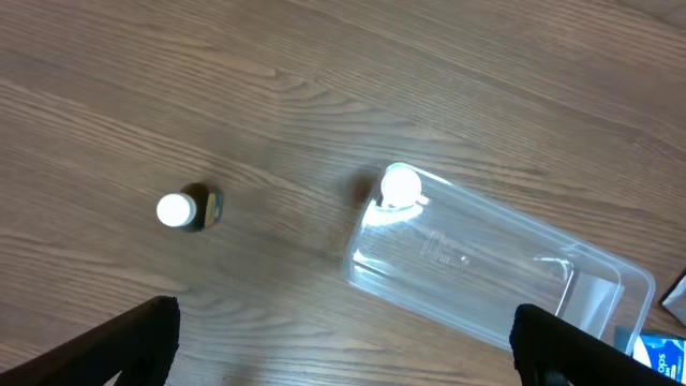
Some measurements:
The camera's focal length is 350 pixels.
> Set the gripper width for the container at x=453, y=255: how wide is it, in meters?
0.174 m
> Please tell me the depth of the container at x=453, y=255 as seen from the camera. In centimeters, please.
45.1 cm
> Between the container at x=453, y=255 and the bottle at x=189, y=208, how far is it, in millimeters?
320 mm
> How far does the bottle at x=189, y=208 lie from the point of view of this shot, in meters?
0.312 m
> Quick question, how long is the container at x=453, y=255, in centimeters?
40.4 cm
